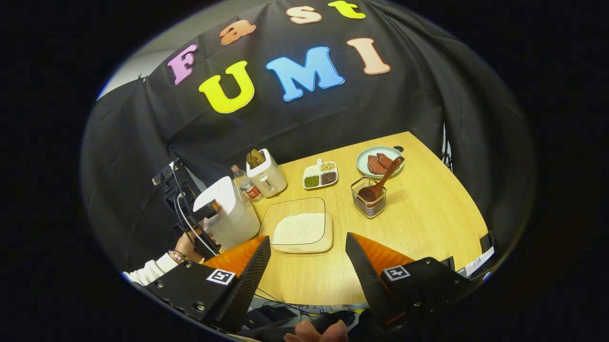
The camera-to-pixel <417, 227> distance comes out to 319 mm.
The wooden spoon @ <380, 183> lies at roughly 372 mm from the camera.
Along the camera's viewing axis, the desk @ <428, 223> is 307 mm out.
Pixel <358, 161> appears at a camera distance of 625 mm.
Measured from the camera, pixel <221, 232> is 416 mm away.
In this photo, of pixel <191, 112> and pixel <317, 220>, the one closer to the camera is pixel <317, 220>.
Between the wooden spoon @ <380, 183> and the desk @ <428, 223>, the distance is 213 mm.
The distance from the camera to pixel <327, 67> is 578 mm.
